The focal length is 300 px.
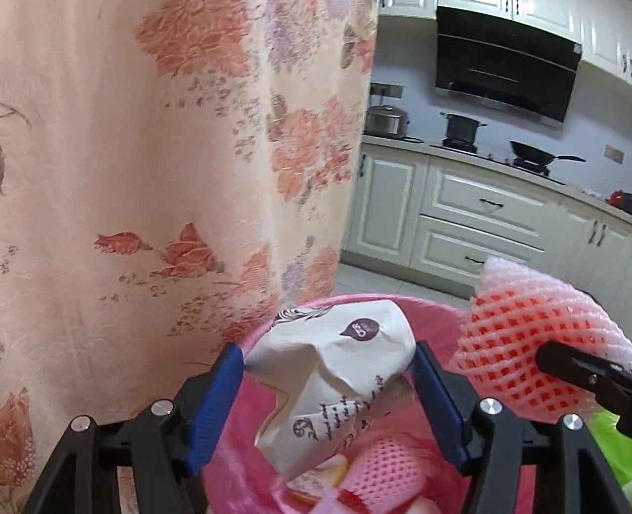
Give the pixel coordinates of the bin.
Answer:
(431, 314)

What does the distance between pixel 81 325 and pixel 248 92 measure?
0.645 ft

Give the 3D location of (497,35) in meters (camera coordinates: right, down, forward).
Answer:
(1.024, -1.305, 1.174)

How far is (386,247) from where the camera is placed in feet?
5.646

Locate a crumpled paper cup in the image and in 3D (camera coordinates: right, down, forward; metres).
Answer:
(339, 386), at (0.008, 0.046, 0.102)

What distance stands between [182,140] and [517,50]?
1.963 m

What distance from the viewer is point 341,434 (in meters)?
0.103

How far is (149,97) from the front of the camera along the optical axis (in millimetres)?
148

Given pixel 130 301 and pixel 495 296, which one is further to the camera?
pixel 130 301

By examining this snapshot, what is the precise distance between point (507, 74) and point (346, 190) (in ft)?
5.634

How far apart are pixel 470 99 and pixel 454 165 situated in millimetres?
707

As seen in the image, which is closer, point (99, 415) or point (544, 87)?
point (99, 415)

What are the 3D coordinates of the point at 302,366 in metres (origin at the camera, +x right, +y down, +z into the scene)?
(-0.005, 0.040, 0.107)

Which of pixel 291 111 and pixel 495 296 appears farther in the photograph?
pixel 291 111

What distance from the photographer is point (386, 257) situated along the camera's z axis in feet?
5.708

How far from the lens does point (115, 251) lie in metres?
0.173

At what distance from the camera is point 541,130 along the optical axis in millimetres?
1474

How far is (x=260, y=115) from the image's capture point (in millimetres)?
217

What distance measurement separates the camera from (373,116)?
1693 mm
